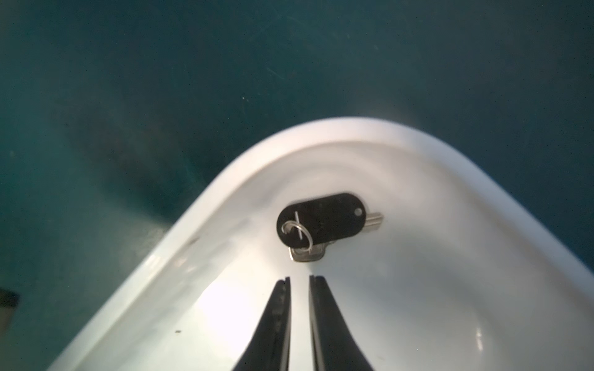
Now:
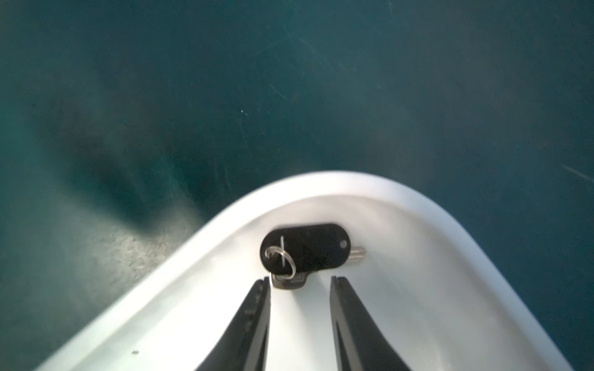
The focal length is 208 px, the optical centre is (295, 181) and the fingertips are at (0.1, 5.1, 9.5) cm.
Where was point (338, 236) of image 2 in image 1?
[352, 205]
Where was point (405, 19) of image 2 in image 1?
out of view
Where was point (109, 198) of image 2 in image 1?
[138, 197]
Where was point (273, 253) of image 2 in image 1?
[290, 227]
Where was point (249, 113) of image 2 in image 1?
[250, 98]
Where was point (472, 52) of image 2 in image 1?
out of view
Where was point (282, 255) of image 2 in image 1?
[299, 228]
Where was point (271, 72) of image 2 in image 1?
[266, 55]
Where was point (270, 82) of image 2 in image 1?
[266, 65]
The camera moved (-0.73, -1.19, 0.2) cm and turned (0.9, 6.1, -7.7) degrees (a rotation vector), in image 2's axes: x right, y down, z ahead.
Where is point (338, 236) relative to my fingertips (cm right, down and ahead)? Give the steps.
In image 1: (352, 205)
Lens distortion: small, but non-square pixels can throw off triangulation
Depth ≈ 11.2 cm
Right of the camera ≈ 2.3 cm
Down from the camera ≈ 2.8 cm
From the fingertips = (right, down, depth) − fingertips = (2.3, 2.8, 11.2) − (0.1, 5.1, 9.5) = (2.2, -2.3, 1.7) cm
Between the fingers? no
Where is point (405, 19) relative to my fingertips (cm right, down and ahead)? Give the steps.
In image 1: out of view, so can't triangulate
Depth ≈ 13.2 cm
Right of the camera ≈ 7.0 cm
Down from the camera ≈ -9.6 cm
From the fingertips = (right, down, depth) − fingertips = (7.0, -9.6, 13.2) − (0.1, 5.1, 9.5) = (6.9, -14.7, 3.7) cm
Between the fingers? no
